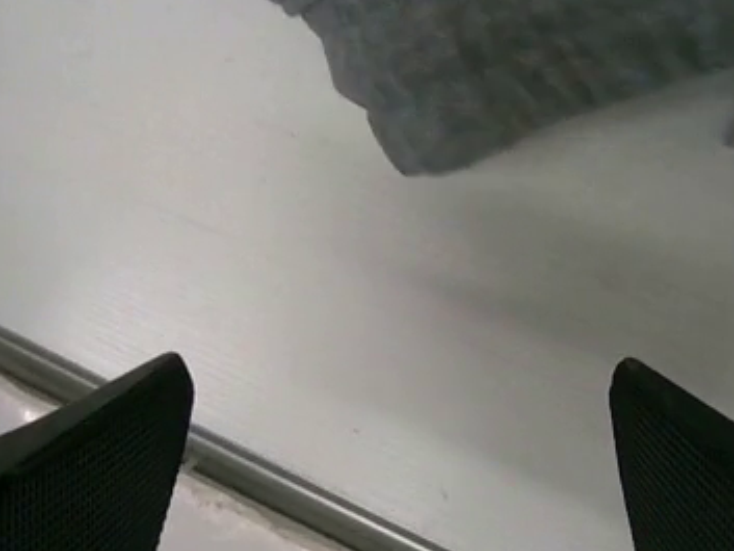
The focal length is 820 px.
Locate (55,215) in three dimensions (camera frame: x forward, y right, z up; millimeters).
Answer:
(304, -112, 22)

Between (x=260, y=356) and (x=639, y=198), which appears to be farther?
(x=260, y=356)

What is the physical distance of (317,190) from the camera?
0.803 ft

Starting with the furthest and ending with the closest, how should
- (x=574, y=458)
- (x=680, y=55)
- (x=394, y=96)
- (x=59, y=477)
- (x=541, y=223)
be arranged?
(x=574, y=458) → (x=541, y=223) → (x=394, y=96) → (x=680, y=55) → (x=59, y=477)

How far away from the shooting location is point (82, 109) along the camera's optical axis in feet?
0.89

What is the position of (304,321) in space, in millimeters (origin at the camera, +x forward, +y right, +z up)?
(273, -20, -15)

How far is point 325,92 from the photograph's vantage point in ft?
0.74

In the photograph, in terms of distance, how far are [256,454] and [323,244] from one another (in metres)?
0.11

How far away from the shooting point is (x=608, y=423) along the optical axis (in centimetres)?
23.8

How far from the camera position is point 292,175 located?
0.25 meters

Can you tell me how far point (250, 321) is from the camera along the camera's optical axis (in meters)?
0.28

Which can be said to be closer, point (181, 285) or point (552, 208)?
point (552, 208)

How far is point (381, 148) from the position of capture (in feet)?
0.75

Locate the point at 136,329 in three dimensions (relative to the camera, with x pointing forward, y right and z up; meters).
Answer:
(0.316, -0.087, -0.021)

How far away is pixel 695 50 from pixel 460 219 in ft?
0.28

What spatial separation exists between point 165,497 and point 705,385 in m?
0.15

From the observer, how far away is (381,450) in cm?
28.8

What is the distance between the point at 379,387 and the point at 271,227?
0.210ft

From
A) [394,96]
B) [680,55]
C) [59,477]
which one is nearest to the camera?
[59,477]

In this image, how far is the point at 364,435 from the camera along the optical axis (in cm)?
28.8

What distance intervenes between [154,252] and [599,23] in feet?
0.59

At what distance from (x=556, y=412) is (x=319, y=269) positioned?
3.38 inches
